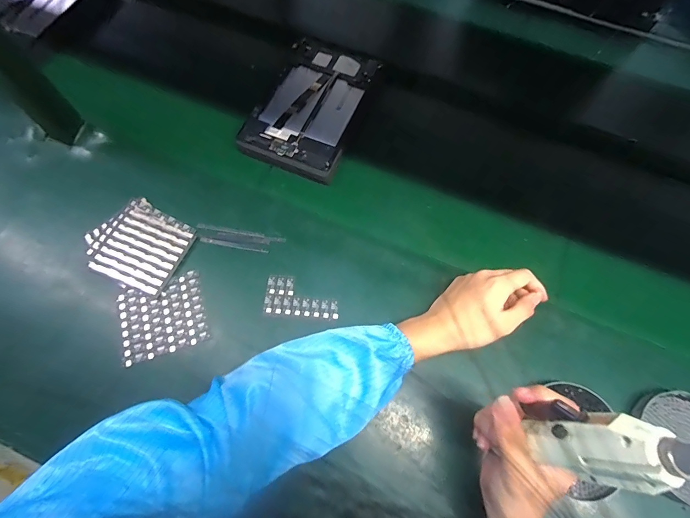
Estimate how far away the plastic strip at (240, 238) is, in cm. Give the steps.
Opposite edges: (195, 228), (284, 242)
Actual size: about 12.5 cm
Size in pixels = sqrt((284 - 195)^2 + (242 - 228)^2) = 90 px
Focal length: about 350 px
Distance from the camera = focal length * actual size / size in pixels = 350 * 12.5 / 90 = 48.6 cm
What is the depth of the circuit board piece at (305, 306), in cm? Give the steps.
Opposite edges: (264, 295), (337, 303)
Actual size: about 9.6 cm
Size in pixels = sqrt((337 - 264)^2 + (303 - 295)^2) = 73 px
Distance from the camera = focal length * actual size / size in pixels = 350 * 9.6 / 73 = 46.0 cm
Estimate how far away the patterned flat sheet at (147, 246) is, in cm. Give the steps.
Opposite edges: (85, 234), (166, 284)
Actual size: about 12.9 cm
Size in pixels = sqrt((166 - 85)^2 + (284 - 234)^2) = 95 px
Distance from the camera = focal length * actual size / size in pixels = 350 * 12.9 / 95 = 47.5 cm
